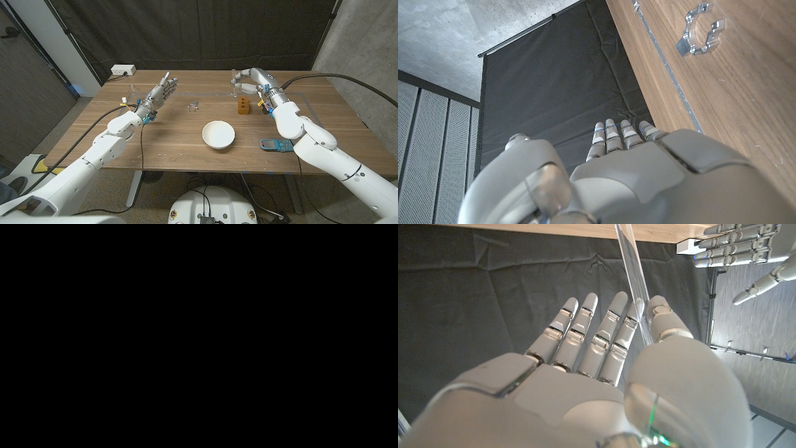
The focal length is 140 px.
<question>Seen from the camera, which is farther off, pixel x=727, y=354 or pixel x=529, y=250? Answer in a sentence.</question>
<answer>Between pixel x=529, y=250 and pixel x=727, y=354, the one that lies farther from the camera is pixel x=727, y=354.</answer>
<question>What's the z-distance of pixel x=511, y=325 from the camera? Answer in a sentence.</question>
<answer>The z-distance from the camera to pixel x=511, y=325 is 518 mm.</answer>
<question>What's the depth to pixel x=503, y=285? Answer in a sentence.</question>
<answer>Pixel x=503, y=285 sits 481 mm from the camera.</answer>
